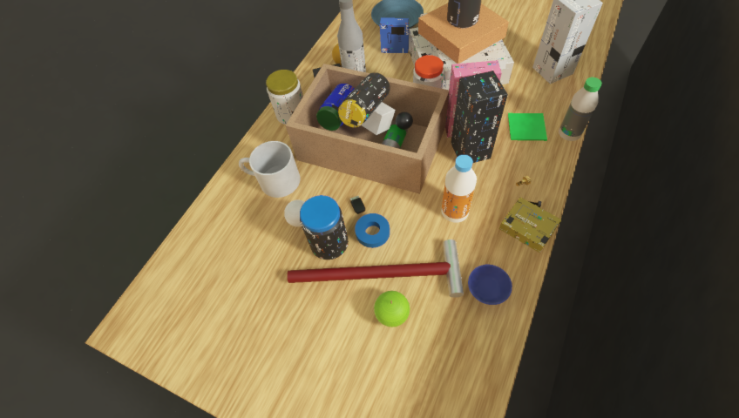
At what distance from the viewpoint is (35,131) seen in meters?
2.024

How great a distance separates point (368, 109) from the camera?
35.19 inches

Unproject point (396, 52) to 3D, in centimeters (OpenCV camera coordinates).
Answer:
(7.3, -42.7, 120.5)

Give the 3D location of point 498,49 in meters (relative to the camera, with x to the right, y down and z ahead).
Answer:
(0.305, -0.379, 1.046)

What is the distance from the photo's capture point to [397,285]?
33.71 inches

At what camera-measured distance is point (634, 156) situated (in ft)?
4.374

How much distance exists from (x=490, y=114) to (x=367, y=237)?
0.344 meters

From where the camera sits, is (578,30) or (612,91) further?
(612,91)

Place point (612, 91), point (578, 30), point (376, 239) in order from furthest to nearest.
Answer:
point (612, 91) > point (578, 30) > point (376, 239)

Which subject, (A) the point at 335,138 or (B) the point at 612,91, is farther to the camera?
(B) the point at 612,91

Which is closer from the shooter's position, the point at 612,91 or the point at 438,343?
the point at 438,343

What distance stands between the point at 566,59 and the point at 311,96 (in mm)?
615

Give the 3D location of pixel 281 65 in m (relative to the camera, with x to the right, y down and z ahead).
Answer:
(-0.430, -0.696, 2.143)

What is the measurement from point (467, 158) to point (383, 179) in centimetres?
23.1

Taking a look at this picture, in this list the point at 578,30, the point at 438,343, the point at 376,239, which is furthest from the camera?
the point at 578,30

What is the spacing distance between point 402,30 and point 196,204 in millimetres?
672

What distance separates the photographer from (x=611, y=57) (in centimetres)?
201.3

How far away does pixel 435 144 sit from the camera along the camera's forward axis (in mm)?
979

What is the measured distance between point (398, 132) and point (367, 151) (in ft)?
0.435

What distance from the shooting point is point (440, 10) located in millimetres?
1066

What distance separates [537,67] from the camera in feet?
3.687

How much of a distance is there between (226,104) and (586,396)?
179.0cm

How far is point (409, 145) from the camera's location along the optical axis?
103.1 cm
